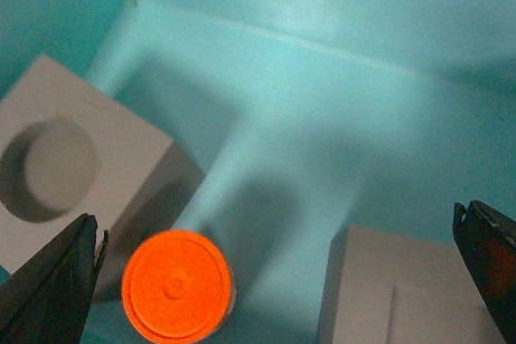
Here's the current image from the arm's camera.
What side-to-side motion aligns the claw with the gray cube at (59, 151)?
Answer: 91 millimetres left
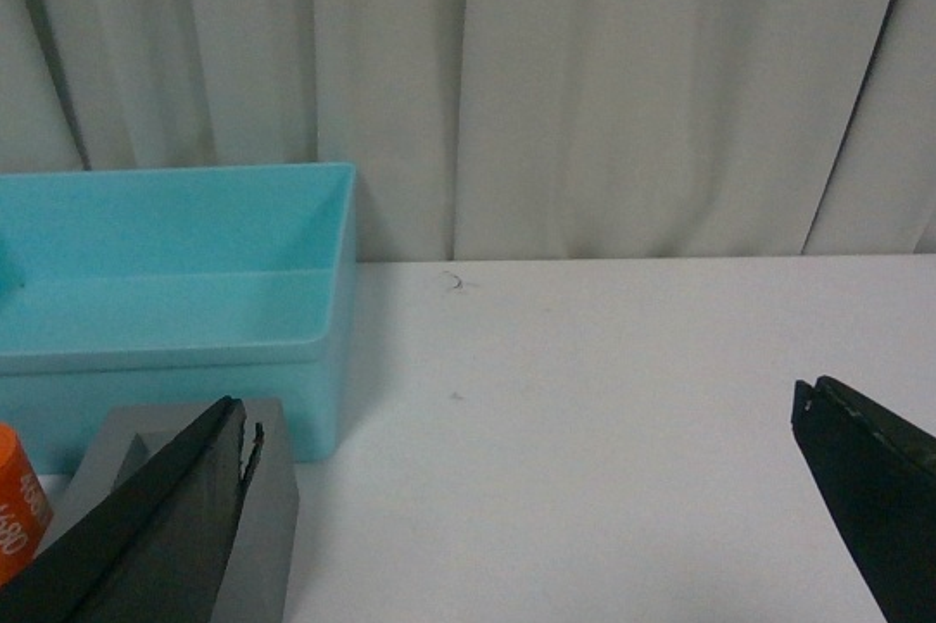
What side-to-side motion aligns the claw with the gray cube at (249, 610)?
Answer: 94 millimetres left
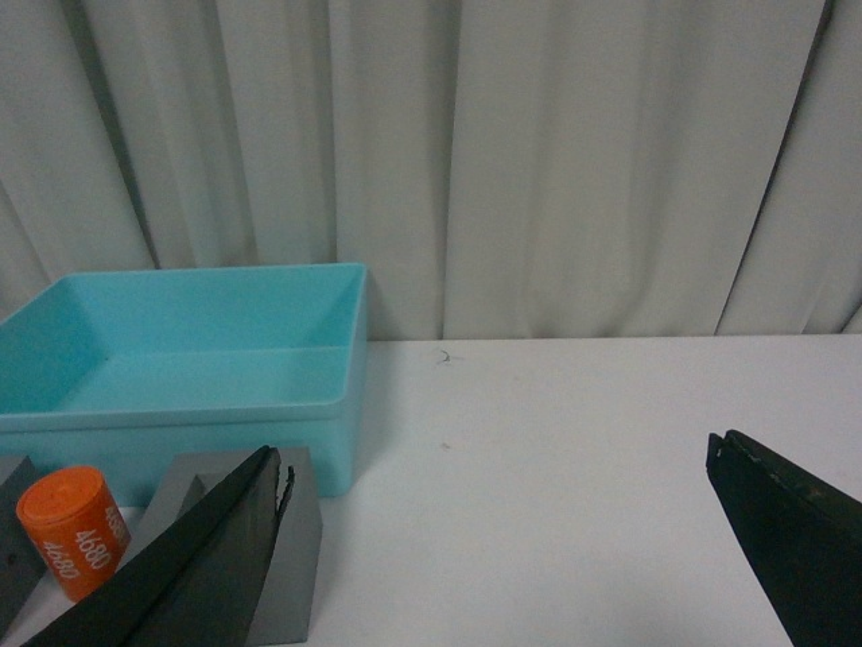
What side-to-side motion aligns the claw with the gray cube at (283, 613)?
Answer: 94 millimetres left
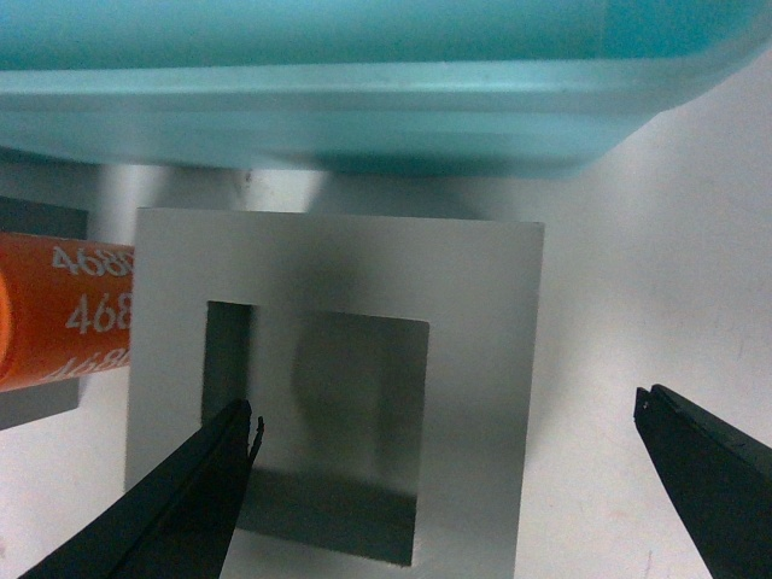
What side-to-side motion aligns the claw with the orange cylinder?
Answer: 100 millimetres left
